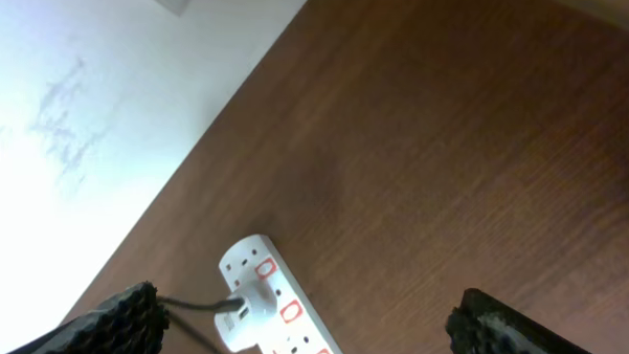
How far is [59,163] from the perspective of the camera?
41.1cm

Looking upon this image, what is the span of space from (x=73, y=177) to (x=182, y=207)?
5.56 inches

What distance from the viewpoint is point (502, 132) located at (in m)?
0.30

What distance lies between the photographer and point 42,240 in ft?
1.53

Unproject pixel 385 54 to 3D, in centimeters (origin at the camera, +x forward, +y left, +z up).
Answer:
(38.2, -8.0, 13.7)

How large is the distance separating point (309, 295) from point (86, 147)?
328 millimetres

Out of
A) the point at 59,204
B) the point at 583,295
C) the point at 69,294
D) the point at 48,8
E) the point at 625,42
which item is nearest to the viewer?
the point at 583,295

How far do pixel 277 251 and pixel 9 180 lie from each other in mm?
325

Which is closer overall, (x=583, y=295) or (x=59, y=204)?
(x=583, y=295)

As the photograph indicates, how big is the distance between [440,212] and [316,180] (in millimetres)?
140

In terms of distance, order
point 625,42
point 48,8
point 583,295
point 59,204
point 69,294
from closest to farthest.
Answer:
point 583,295
point 625,42
point 48,8
point 59,204
point 69,294

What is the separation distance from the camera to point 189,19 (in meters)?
0.39

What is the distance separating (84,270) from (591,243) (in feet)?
2.19

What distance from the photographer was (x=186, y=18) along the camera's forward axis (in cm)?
38.7

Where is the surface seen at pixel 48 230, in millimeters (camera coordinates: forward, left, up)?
(463, 369, -75)

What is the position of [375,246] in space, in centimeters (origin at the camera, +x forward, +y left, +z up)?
(33.7, -6.0, -6.9)

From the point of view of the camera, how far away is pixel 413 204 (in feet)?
1.07

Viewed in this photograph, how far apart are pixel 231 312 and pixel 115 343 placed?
0.916 ft

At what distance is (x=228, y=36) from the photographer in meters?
0.43

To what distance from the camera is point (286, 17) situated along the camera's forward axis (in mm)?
463

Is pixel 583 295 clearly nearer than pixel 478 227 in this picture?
Yes

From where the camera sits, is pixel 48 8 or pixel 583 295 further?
pixel 48 8

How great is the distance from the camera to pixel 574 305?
0.819 feet
